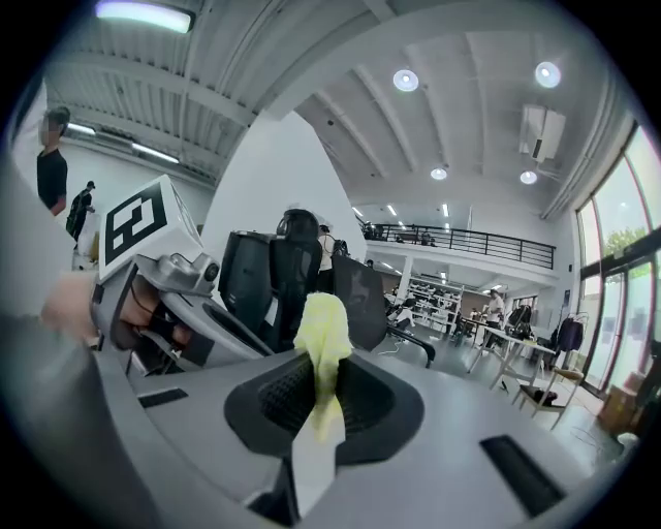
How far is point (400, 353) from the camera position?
2.126m

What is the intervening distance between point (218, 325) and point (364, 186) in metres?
7.041

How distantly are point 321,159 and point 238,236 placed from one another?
257.8 cm

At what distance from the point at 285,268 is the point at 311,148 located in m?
2.821

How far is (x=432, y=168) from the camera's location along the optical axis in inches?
169.53

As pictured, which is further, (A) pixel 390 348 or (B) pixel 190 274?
(A) pixel 390 348

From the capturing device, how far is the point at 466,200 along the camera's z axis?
4.007m

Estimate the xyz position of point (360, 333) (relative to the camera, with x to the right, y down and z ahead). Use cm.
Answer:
(14.4, 31.1, 72.3)

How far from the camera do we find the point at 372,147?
4.522 metres

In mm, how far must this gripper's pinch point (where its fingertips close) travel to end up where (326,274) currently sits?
635

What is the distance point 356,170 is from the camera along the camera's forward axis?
18.597 ft

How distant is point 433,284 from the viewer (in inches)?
186.10

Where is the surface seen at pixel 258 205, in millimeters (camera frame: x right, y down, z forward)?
(-843, -751, 1628)

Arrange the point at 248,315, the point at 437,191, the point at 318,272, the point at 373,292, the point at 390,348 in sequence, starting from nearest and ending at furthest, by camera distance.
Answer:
the point at 318,272 → the point at 373,292 → the point at 248,315 → the point at 390,348 → the point at 437,191

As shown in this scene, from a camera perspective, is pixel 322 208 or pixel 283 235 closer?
pixel 283 235

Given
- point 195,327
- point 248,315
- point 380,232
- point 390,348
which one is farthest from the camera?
point 380,232

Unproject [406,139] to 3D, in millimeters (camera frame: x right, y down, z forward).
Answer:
(2411, -4180, 3843)

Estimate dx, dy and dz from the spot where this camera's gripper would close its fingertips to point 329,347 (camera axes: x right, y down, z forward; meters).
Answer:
(0.006, -0.003, -0.014)

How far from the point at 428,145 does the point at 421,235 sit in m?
3.073

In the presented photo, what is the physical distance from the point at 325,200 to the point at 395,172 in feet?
13.353

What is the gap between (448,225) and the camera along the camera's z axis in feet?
15.708

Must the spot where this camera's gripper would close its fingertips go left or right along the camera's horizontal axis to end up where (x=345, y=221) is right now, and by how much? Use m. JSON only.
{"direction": "right", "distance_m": 0.343}

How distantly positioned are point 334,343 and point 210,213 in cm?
161.3

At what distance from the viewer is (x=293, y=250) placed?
80.1 centimetres

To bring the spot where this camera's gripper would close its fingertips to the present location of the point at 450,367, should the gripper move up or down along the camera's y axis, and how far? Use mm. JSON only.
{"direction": "down", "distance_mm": 1416}

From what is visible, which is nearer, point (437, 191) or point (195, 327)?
point (195, 327)

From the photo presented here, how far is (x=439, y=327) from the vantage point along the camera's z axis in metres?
4.333
